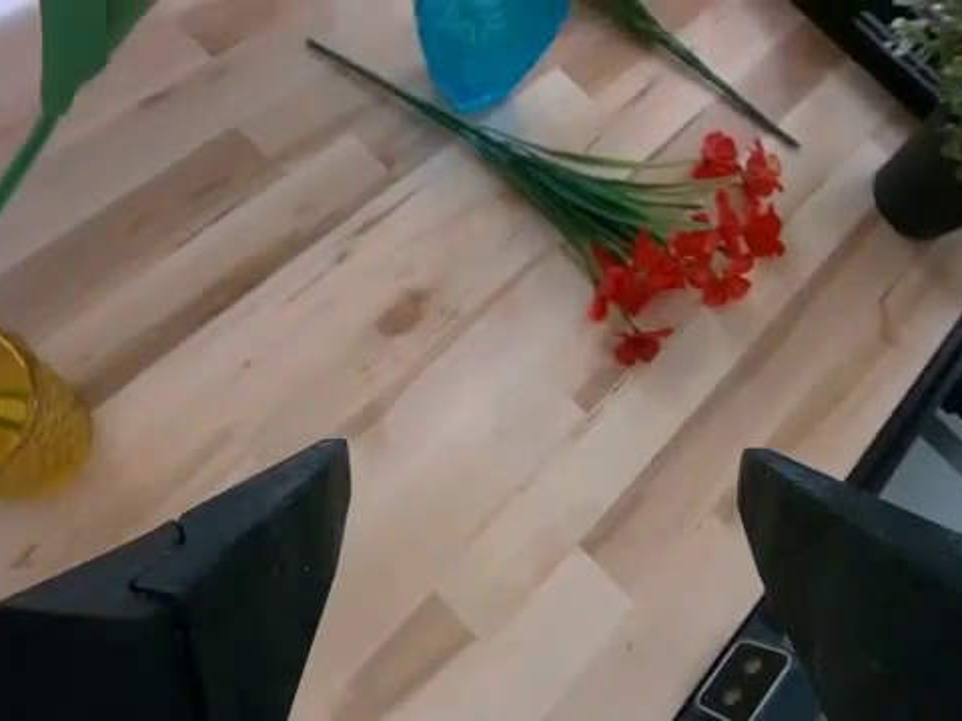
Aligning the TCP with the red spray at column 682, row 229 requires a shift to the right.
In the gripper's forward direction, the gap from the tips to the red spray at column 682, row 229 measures 29 cm.
